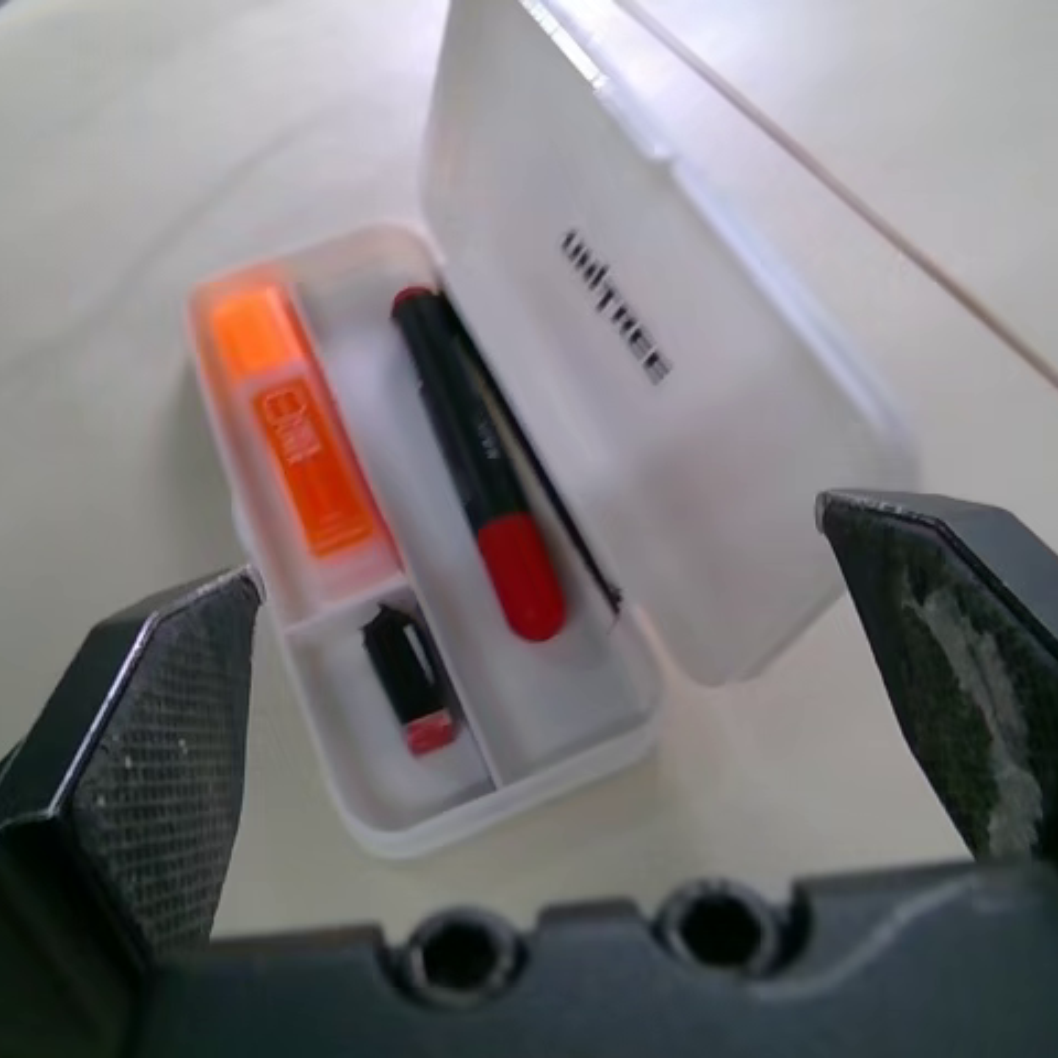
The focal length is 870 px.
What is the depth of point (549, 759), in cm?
21.6
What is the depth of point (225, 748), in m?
0.089
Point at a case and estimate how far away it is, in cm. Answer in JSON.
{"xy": [686, 397], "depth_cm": 19.3}
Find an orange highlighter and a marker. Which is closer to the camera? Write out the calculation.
Orange highlighter: at (254, 331), depth ≈ 27.2 cm
Marker: at (481, 468), depth ≈ 24.4 cm
Depths: 24.4 < 27.2
Closer: marker
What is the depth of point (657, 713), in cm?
22.3
